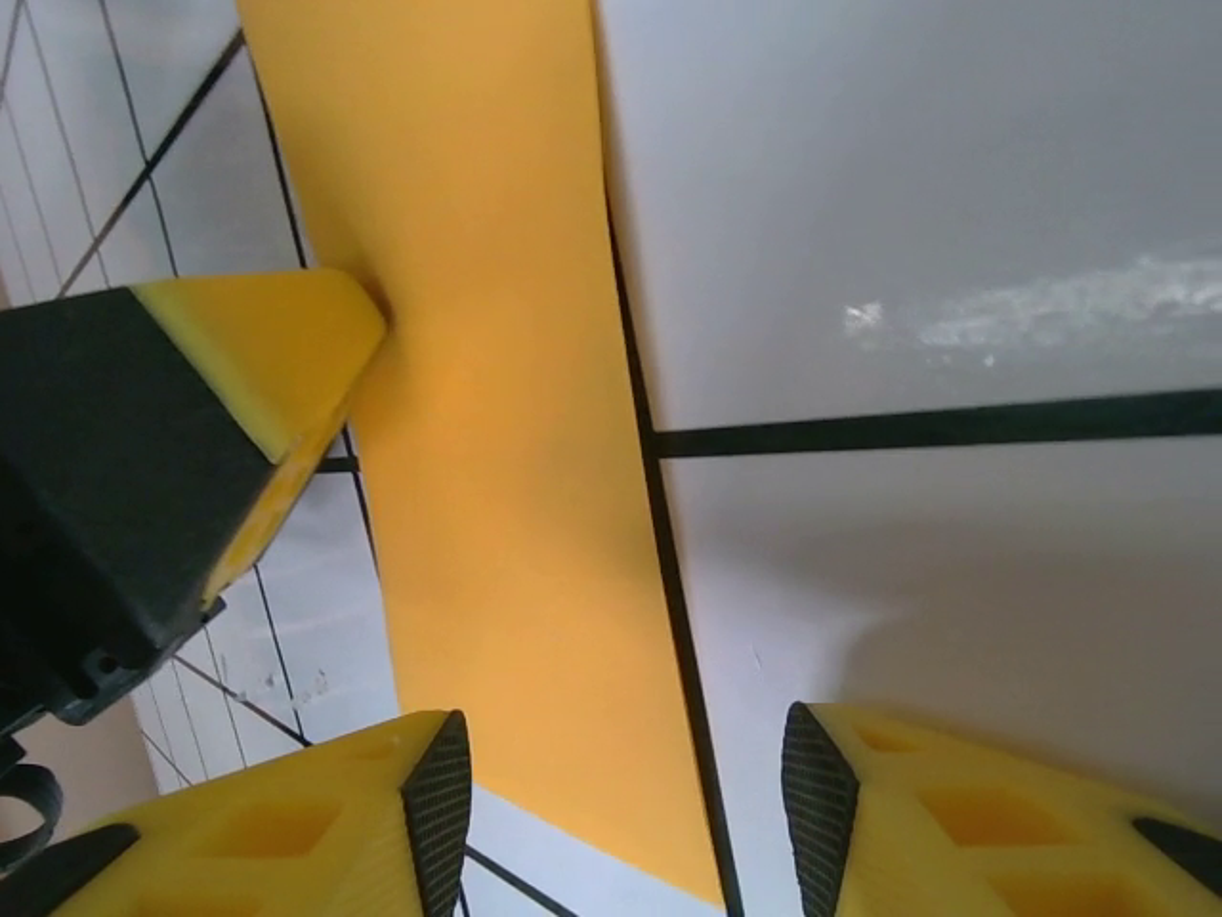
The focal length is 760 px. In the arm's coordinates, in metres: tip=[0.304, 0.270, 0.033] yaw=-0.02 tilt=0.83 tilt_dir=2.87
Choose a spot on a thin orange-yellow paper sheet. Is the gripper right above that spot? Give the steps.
Thin orange-yellow paper sheet: pixel (440, 123)
Where the gripper would land: (734, 679)
Error right in the picture: about -0.060 m
Error up in the picture: about 0.080 m
Picture right, in the arm's axes = (cos(yaw), sin(yaw)) = (cos(-0.02), sin(-0.02)) = (1.000, -0.020)
Picture up, in the arm's axes = (-sin(yaw), cos(yaw)) = (0.020, 1.000)
Move = error right * picture right + error up * picture up = -0.060 * (1.000, -0.020) + 0.080 * (0.020, 1.000) = (-0.058, 0.081) m
Target = tip + move = (0.304, 0.270) + (-0.058, 0.081) = (0.246, 0.351) m
Length of the move = sqrt((-0.058)^2 + 0.081^2) = 0.100 m
Lined up (within 0.02 m)? 0.100 >= 0.02, so no
